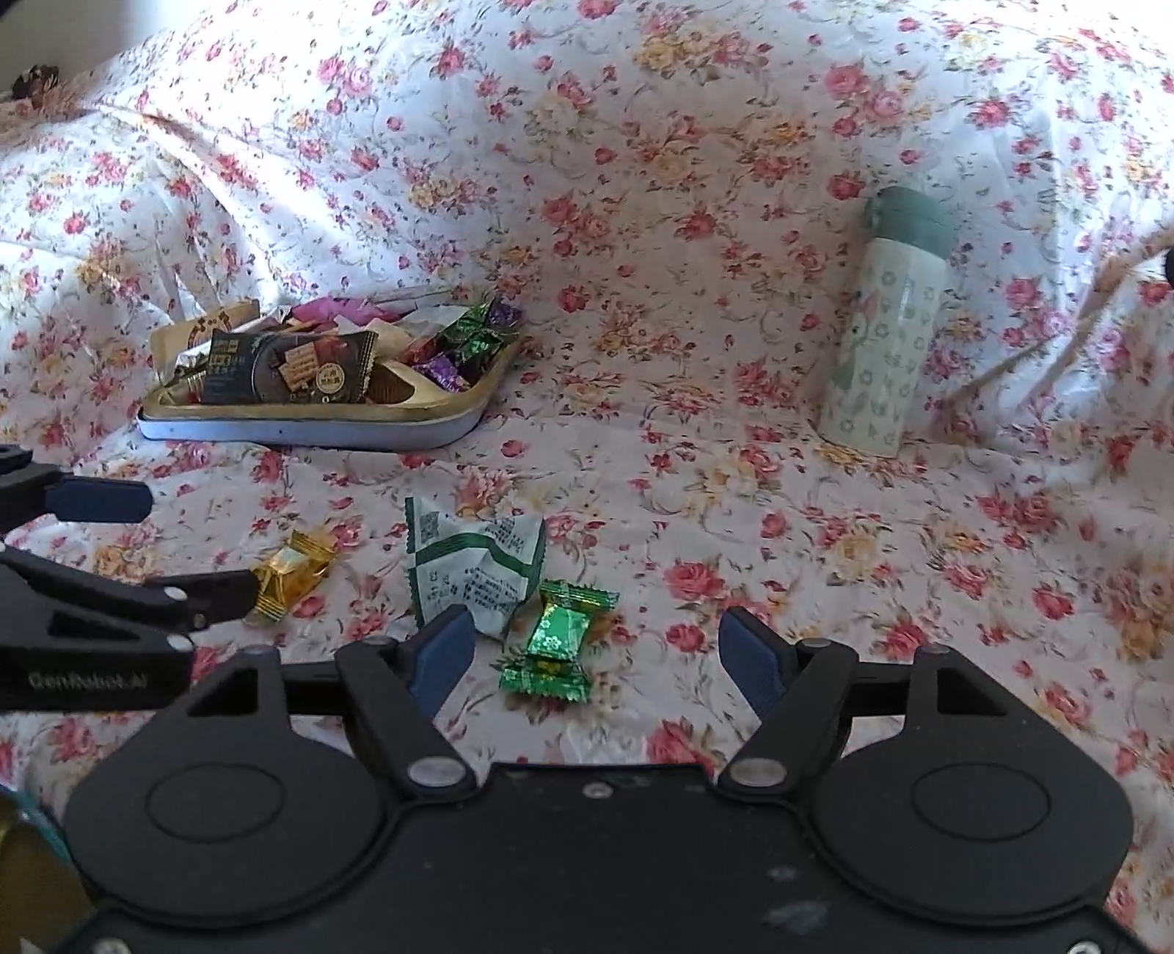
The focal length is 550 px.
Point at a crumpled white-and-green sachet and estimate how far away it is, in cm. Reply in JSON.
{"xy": [470, 566], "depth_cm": 20.2}
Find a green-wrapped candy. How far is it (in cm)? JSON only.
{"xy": [558, 639], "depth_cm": 19.6}
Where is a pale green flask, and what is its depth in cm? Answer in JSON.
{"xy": [881, 329], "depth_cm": 31.6}
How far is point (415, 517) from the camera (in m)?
0.23
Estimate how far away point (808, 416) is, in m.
0.39
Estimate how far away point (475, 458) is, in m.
0.31
